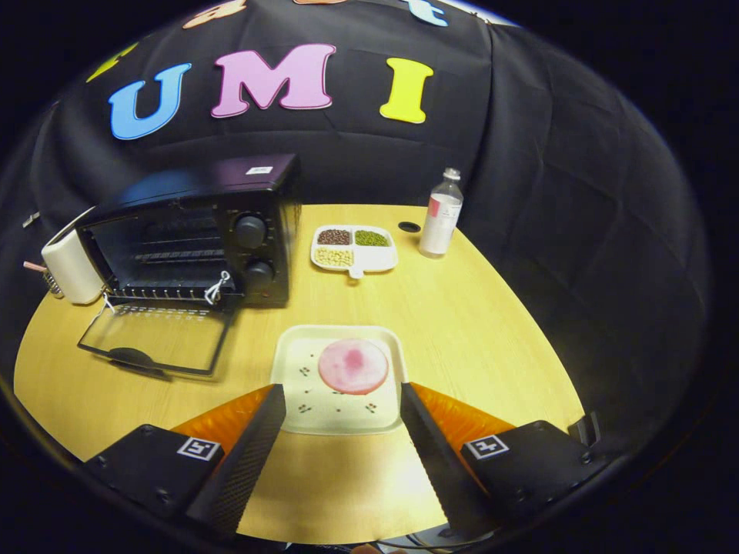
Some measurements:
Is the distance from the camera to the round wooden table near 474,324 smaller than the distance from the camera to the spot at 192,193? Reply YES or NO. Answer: NO
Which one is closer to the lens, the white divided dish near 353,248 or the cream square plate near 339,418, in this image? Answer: the cream square plate
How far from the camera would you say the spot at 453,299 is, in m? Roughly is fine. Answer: 0.38 meters
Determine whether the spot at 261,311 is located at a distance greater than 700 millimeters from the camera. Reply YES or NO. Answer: NO
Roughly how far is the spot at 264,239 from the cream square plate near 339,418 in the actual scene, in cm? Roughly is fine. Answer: 23 centimeters
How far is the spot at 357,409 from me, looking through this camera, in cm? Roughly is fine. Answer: 23 centimeters
